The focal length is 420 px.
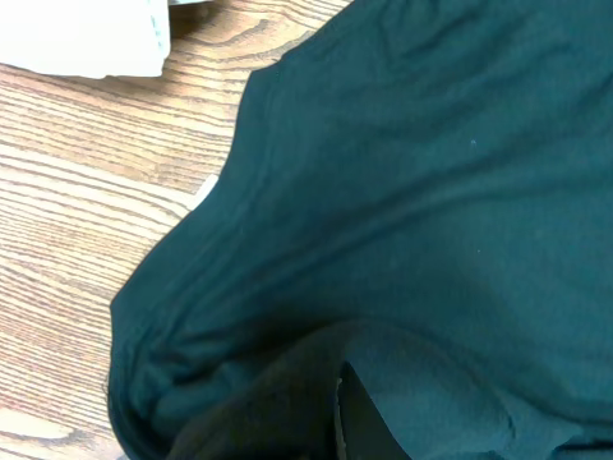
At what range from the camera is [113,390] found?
258 millimetres

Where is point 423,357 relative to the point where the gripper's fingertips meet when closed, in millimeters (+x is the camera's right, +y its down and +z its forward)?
(66, 41, 146)

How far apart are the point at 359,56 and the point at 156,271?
0.18 metres

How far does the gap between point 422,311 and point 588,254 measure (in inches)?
4.17

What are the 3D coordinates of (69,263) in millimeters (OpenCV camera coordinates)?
(-151, 22, 270)

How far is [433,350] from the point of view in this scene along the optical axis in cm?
24.5

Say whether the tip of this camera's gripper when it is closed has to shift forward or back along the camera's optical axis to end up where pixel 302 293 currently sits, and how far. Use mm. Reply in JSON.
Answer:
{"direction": "forward", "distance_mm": 159}

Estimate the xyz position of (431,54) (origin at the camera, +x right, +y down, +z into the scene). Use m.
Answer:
(0.077, -0.109, 0.253)

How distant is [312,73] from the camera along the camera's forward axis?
258 mm

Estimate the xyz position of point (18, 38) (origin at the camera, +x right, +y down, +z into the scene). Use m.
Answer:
(-0.156, -0.104, 0.231)

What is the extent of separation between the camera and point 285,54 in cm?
26.5

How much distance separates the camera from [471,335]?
244 mm

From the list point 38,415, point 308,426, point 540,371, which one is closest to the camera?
point 308,426

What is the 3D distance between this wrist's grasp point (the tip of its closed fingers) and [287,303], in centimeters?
16.1

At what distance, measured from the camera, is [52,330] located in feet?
0.88

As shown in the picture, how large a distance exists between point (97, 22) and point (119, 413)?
222mm

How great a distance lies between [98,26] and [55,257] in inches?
5.68

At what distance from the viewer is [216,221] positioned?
0.26m

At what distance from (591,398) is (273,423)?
0.842 feet

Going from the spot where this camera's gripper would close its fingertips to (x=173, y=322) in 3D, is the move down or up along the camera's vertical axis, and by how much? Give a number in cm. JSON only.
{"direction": "down", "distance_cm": 2.2}

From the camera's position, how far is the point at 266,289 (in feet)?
0.84

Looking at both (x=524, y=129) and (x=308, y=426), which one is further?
(x=524, y=129)

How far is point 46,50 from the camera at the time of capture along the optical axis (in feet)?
0.75

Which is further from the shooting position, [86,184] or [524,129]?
[86,184]

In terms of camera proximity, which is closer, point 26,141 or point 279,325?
point 279,325

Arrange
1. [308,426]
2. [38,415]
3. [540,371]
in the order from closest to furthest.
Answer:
[308,426]
[540,371]
[38,415]

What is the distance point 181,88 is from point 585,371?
0.30 metres
